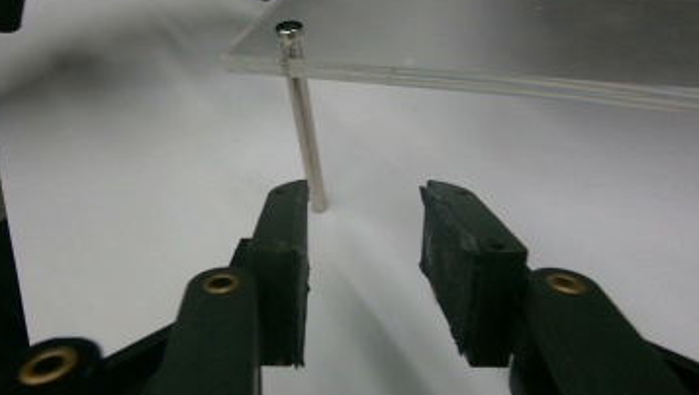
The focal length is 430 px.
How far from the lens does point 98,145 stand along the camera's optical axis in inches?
7.53

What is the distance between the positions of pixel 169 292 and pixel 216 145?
6.8 cm

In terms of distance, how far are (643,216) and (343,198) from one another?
101 mm

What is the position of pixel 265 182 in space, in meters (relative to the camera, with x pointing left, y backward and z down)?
(0.034, -0.169, -0.006)

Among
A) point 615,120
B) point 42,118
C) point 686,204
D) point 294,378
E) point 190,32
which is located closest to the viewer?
point 294,378

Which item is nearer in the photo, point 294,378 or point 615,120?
point 294,378

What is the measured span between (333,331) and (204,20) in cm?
20.1

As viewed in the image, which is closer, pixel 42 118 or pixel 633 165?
pixel 633 165

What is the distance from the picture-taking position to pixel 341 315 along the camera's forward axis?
0.441 ft

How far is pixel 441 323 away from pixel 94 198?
0.145 metres

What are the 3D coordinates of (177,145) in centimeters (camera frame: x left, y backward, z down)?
(7.7, -18.6, -2.3)

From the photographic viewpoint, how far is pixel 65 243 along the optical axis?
161 millimetres

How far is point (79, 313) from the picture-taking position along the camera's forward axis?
143 mm

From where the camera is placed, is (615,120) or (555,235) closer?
(555,235)

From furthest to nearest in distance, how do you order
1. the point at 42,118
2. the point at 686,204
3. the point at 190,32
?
1. the point at 190,32
2. the point at 42,118
3. the point at 686,204

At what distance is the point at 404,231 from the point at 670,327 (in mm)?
80

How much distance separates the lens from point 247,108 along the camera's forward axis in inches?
7.71

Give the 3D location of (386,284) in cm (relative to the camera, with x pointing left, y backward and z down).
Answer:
(-1.2, -13.9, 2.8)

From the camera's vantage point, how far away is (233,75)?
0.211 meters

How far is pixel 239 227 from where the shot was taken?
0.157 metres

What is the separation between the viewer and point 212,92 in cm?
20.5

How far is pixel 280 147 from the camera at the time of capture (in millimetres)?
179

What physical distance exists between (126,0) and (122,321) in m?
0.226
